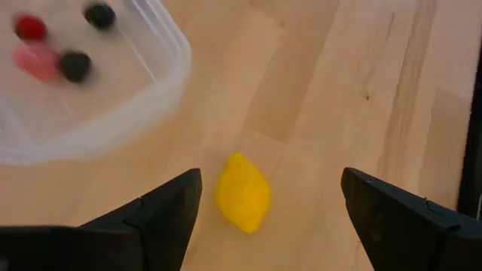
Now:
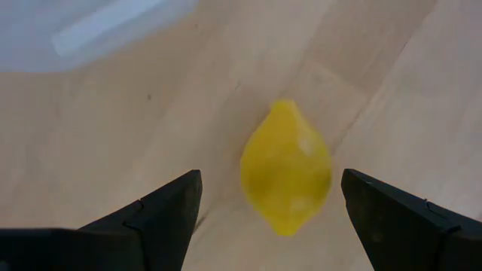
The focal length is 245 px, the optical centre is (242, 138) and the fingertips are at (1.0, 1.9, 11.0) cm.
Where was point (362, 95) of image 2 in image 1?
[281, 144]
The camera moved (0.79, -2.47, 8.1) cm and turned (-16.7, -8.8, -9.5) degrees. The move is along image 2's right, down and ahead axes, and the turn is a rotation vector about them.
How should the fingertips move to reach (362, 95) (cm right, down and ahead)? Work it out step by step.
In image 1: (281, 144)
Lens distortion: small
Without the rotation = (281, 144) rotated by (16.7, 8.8, 9.5) degrees = (327, 80)
Shift in x = 327 - 362 = -35 px
Pixels from centre = 327 - 242 = 85 px
Depth = (focal length · move right - pixels from centre · move ahead) / shift = (245 · 0.79 - 85 · 8.1) / (-35) = (193.55 - 688.5) / (-35) = -494.95 / (-35) = 14.1 cm
Right of the camera = (x - centre x) · depth / focal length = (362 - 242) · 14.1 / 245 = 6.9 cm
Down from the camera = (y - centre y) · depth / focal length = (95 - 138) · 14.1 / 245 = -2.5 cm
Offset = (right, down, depth) - fingertips = (6.9, -2.5, 14.1) - (1.0, 1.9, 11.0) = (5.9, -4.4, 3.1) cm
Is that point where the fingertips would close? no
